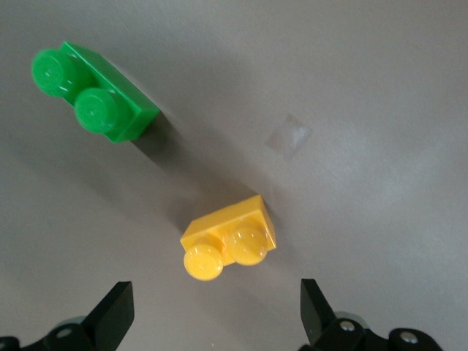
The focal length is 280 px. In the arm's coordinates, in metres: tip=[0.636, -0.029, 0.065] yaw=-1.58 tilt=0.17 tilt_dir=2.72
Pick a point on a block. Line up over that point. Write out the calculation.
Block: at (236, 233)
Spot straight below the gripper: (223, 260)
Error right in the image ≈ 0.009 m
Error up in the image ≈ 0.017 m
Image right, in the arm's axes = (cos(yaw), sin(yaw)) = (cos(-1.58), sin(-1.58)) = (-0.009, -1.000)
Image up, in the arm's axes = (-sin(yaw), cos(yaw)) = (1.000, -0.009)
Move = error right × image right + error up × image up = 0.009 × (-0.009, -1.000) + 0.017 × (1.000, -0.009) = (0.017, -0.009) m
Goal = tip + move = (0.636, -0.029) + (0.017, -0.009) = (0.653, -0.038) m
Distance to move = √(0.017² + (-0.009)²) = 0.019 m
Lined up before moving (within 0.02 m)? 0.019 < 0.02, so yes
